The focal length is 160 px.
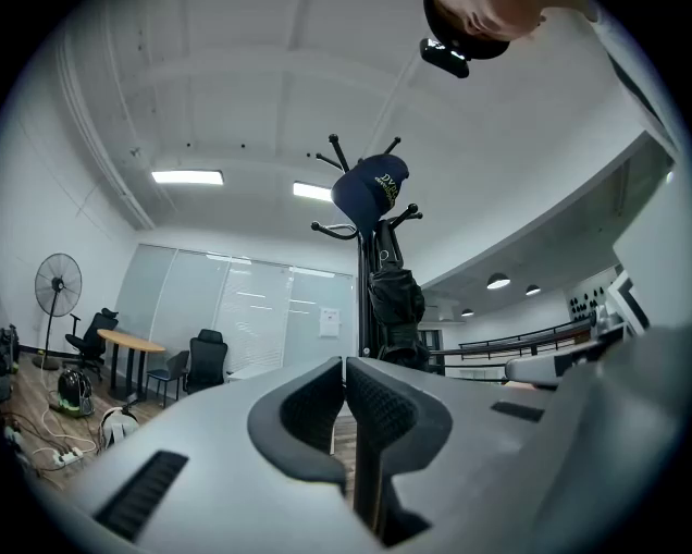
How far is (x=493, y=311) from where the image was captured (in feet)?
10.72

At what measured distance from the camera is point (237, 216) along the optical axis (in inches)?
113.33

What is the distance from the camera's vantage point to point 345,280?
3.12 metres

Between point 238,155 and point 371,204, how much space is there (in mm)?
3169

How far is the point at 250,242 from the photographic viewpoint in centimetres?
278.2

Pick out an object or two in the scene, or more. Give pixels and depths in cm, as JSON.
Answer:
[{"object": "umbrella", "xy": [396, 309], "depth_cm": 26.3}]

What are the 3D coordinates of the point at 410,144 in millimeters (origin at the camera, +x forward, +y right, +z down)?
(2084, 1027, -2104)

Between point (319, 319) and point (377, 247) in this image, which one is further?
point (319, 319)

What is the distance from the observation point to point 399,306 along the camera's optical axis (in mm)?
260

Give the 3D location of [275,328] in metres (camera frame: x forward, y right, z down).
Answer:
(2.350, -1.077, 0.789)

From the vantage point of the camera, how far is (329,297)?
9.388 ft

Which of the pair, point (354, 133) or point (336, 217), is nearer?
point (354, 133)

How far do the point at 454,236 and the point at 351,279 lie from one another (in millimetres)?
2064

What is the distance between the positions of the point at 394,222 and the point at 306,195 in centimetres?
201.7

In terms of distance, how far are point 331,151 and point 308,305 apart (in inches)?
100.28

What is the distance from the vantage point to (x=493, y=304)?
3301mm

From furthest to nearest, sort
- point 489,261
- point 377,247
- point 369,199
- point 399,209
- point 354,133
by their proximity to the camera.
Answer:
point 399,209, point 489,261, point 354,133, point 377,247, point 369,199

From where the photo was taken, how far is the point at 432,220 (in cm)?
311.1
